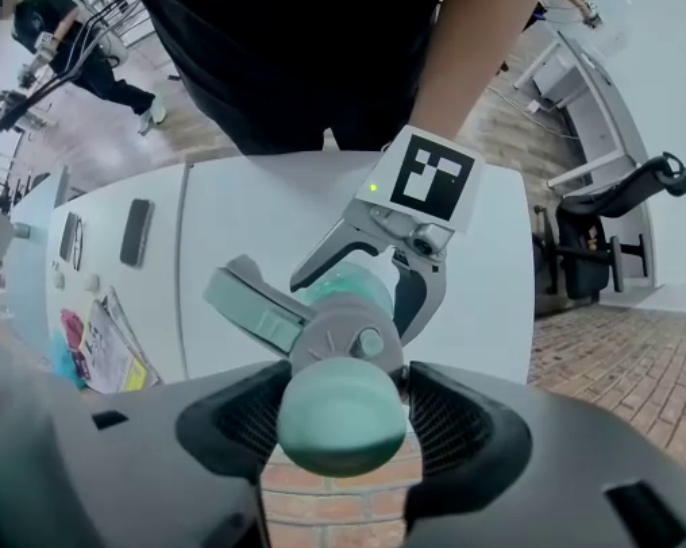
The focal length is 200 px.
(1) Determine whether the surface at (x=530, y=247) or the surface at (x=485, y=147) is closer to the camera.
Solution: The surface at (x=530, y=247)
(2) Between the surface at (x=489, y=159) and the surface at (x=242, y=213), which is nearer the lens?
Solution: The surface at (x=242, y=213)
(3) Estimate the distance from the camera to the surface at (x=185, y=227).
Solution: 0.367 m
(4) Is distance camera to the surface at (x=511, y=207) smaller than 0.2 m?
Solution: No
